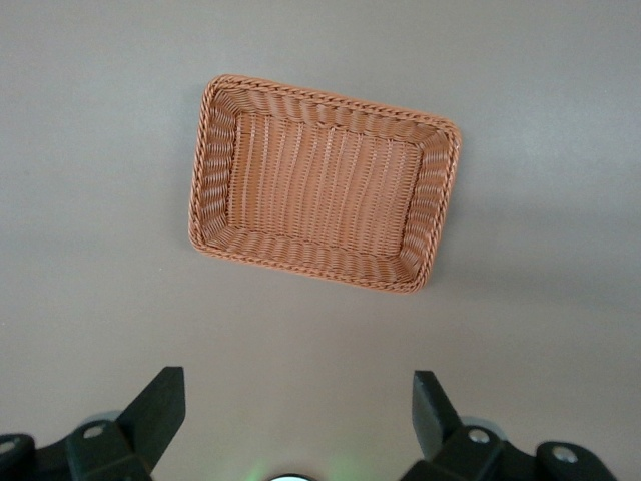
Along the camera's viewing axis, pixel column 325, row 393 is sixty-six centimetres out.
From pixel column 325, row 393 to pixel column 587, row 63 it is sixty-three centimetres.
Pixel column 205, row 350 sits sixty-five centimetres from the camera.
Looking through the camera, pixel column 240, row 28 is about fifty-four centimetres away.
